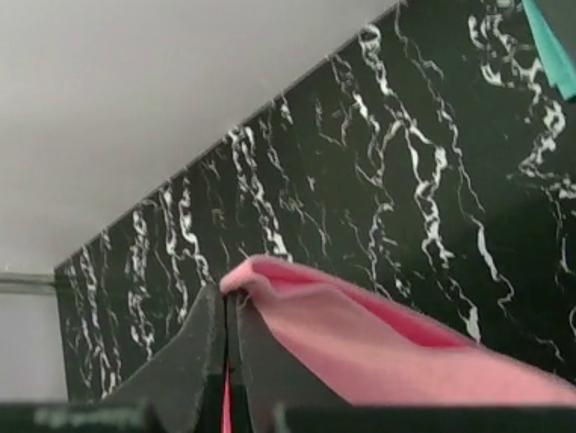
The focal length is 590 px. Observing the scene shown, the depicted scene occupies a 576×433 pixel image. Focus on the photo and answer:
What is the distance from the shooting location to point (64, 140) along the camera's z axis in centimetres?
70.9

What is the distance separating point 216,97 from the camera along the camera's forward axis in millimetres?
725

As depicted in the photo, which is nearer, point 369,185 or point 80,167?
point 369,185

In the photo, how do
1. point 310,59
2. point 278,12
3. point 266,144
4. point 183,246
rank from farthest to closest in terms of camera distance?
point 183,246
point 266,144
point 310,59
point 278,12

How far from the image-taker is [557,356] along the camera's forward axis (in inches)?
19.88

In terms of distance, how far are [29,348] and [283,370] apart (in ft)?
3.45

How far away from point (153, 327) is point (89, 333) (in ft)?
0.57

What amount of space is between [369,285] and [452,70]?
0.23 meters

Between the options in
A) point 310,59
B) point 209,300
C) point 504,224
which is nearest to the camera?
point 209,300

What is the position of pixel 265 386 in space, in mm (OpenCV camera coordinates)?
(-3, 24, 84)

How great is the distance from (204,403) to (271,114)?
2.287 ft

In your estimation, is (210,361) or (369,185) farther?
(369,185)

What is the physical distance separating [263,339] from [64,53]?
0.55 meters

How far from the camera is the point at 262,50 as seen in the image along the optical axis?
66.7 cm

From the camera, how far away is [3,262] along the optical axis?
98.8 centimetres

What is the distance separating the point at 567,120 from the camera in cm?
52.7

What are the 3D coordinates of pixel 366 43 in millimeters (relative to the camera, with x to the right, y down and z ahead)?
(87, -194, 676)

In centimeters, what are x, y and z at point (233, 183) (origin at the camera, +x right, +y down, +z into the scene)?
(-7.3, -4.3, 78.4)

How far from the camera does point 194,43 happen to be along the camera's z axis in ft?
2.05

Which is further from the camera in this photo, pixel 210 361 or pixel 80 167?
pixel 80 167

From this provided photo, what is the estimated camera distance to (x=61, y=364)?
39.84 inches

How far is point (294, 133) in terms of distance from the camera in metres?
0.73

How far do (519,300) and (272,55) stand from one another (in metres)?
0.37
